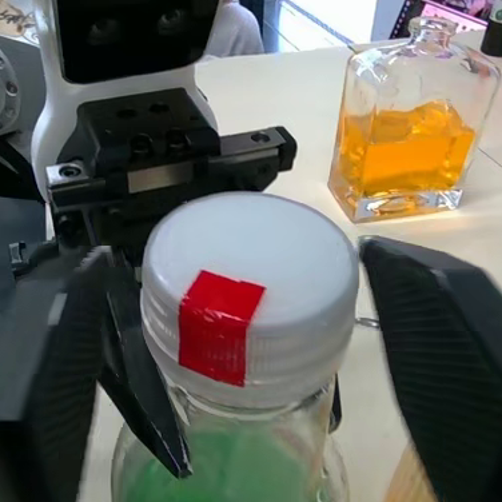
What's the minimum gripper opening that fits around the white cap (metres)? -> 0.033 m
Give me the range from the camera to the white cap. (in metres) -> 0.078 m
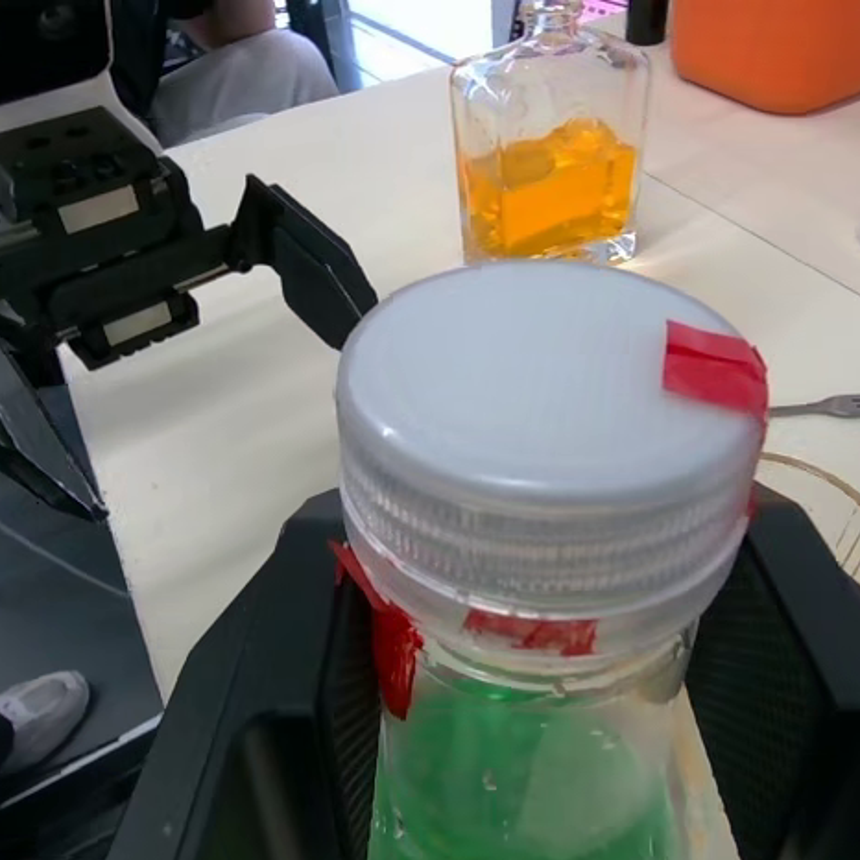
What's the minimum gripper opening that fits around the cap (metres)? -> 0.034 m
Give me the range from the camera to the cap. (in metres) -> 0.058 m
